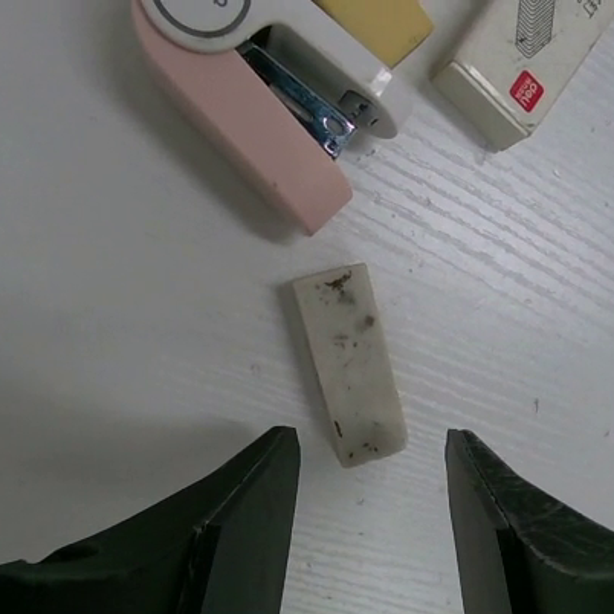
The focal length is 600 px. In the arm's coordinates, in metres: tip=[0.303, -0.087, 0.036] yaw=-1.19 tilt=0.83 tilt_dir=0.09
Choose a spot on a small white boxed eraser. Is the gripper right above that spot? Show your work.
Small white boxed eraser: pixel (336, 301)
Where the gripper would land: (353, 427)
Error right in the picture: about -0.006 m
Error up in the picture: about 0.035 m
Picture right, in the arm's axes = (cos(yaw), sin(yaw)) = (cos(-1.19), sin(-1.19)) = (0.372, -0.928)
Picture up, in the arm's axes = (-sin(yaw), cos(yaw)) = (0.928, 0.372)
Move = error right * picture right + error up * picture up = -0.006 * (0.372, -0.928) + 0.035 * (0.928, 0.372) = (0.030, 0.019) m
Goal = tip + move = (0.303, -0.087) + (0.030, 0.019) = (0.333, -0.068) m
Length of the move = sqrt(0.030^2 + 0.019^2) = 0.036 m
Lined up (within 0.02 m)? 0.036 >= 0.02, so no
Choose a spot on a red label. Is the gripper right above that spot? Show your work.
Red label: pixel (527, 90)
Where the gripper would land: (353, 427)
Error right in the picture: about 0.046 m
Error up in the picture: about 0.091 m
Picture right, in the arm's axes = (cos(yaw), sin(yaw)) = (cos(-1.19), sin(-1.19)) = (0.372, -0.928)
Picture up, in the arm's axes = (-sin(yaw), cos(yaw)) = (0.928, 0.372)
Move = error right * picture right + error up * picture up = 0.046 * (0.372, -0.928) + 0.091 * (0.928, 0.372) = (0.102, -0.009) m
Goal = tip + move = (0.303, -0.087) + (0.102, -0.009) = (0.405, -0.096) m
Length of the move = sqrt(0.102^2 + (-0.009)^2) = 0.102 m
Lined up (within 0.02 m)? 0.102 >= 0.02, so no
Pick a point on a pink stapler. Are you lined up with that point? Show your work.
Pink stapler: pixel (269, 75)
Where the gripper would land: (353, 427)
Error right in the picture: about -0.022 m
Error up in the picture: about 0.087 m
Picture right, in the arm's axes = (cos(yaw), sin(yaw)) = (cos(-1.19), sin(-1.19)) = (0.372, -0.928)
Picture up, in the arm's axes = (-sin(yaw), cos(yaw)) = (0.928, 0.372)
Move = error right * picture right + error up * picture up = -0.022 * (0.372, -0.928) + 0.087 * (0.928, 0.372) = (0.073, 0.053) m
Goal = tip + move = (0.303, -0.087) + (0.073, 0.053) = (0.376, -0.034) m
Length of the move = sqrt(0.073^2 + 0.053^2) = 0.090 m
Lined up (within 0.02 m)? 0.090 >= 0.02, so no
